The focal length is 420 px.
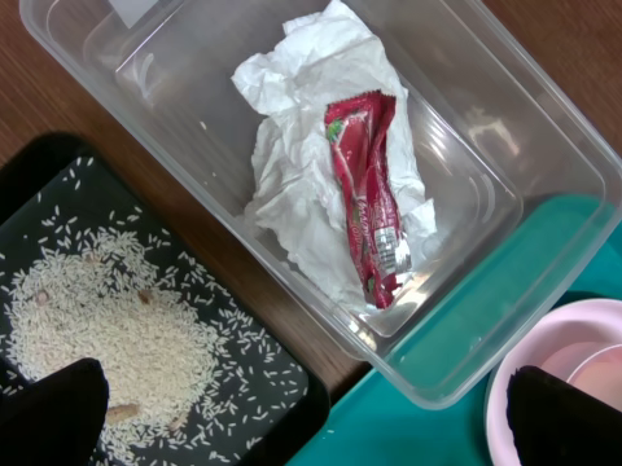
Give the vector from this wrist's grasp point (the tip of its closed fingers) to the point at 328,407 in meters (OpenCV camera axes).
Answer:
(0.014, 0.098, 0.224)

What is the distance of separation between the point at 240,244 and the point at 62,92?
0.560 feet

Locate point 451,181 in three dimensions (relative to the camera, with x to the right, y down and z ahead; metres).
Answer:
(0.112, -0.041, 0.336)

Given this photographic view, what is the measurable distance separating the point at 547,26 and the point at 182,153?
0.320m

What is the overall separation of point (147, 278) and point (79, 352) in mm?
72

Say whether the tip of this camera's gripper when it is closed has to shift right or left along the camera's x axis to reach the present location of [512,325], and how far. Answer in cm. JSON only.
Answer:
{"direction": "right", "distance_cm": 11.9}

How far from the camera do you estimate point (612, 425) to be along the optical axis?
6.6cm

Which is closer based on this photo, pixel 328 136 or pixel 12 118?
pixel 328 136

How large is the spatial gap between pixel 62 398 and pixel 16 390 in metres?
0.289

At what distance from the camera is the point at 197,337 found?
31.4 cm

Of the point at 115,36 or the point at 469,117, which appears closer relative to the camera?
the point at 115,36

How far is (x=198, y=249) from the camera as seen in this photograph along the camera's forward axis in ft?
1.043

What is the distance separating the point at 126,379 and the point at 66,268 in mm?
92

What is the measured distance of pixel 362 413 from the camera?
329 millimetres

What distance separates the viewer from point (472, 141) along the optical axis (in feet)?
1.094

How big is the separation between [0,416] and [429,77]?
33.2cm

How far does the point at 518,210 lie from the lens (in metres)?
0.336

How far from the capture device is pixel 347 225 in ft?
0.903

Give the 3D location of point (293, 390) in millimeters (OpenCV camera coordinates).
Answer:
(-13, 122, 325)

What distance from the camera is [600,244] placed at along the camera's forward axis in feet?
0.787

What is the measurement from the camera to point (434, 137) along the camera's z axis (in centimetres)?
33.4

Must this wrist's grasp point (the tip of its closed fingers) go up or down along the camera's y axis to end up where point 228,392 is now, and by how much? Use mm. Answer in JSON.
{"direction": "down", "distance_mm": 87}

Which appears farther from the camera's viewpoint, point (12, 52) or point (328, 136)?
point (12, 52)

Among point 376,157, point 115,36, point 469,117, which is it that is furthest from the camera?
point 469,117

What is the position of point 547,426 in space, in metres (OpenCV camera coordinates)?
(0.046, 0.038, 0.081)

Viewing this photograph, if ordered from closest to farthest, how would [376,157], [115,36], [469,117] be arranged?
[376,157], [115,36], [469,117]

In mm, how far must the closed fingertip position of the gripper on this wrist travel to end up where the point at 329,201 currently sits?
187
